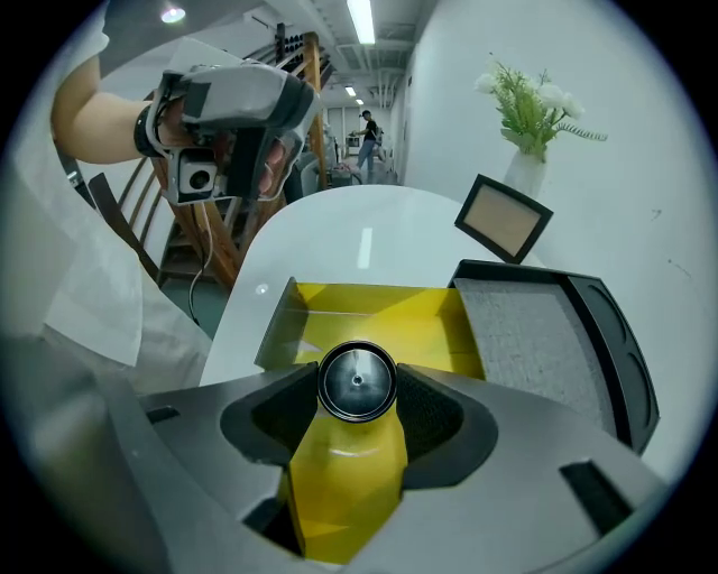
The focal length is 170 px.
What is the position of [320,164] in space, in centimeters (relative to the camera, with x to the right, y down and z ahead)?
(-52.4, -158.6, 196.0)

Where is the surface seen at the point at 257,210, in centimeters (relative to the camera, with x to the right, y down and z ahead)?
(-82.8, -58.9, 118.9)

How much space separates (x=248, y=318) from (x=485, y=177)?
0.445 m

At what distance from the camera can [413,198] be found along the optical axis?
16.63 inches

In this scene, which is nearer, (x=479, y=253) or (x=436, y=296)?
(x=436, y=296)

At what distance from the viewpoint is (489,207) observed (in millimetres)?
251

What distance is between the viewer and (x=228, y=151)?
96 mm

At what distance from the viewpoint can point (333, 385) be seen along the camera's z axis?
0.099 m

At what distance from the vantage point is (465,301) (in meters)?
0.117

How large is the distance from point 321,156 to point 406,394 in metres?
2.560

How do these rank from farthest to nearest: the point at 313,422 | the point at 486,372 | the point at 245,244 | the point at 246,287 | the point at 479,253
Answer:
the point at 245,244
the point at 479,253
the point at 246,287
the point at 313,422
the point at 486,372

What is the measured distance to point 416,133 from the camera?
141.6 centimetres

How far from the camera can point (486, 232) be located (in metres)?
0.268

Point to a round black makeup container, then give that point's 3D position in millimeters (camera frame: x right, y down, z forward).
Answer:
(356, 381), at (-2, 65, 101)

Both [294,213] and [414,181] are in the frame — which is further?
[414,181]

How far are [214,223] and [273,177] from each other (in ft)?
2.909

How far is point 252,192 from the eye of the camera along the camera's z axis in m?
0.111

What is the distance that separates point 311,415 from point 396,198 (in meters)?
0.469
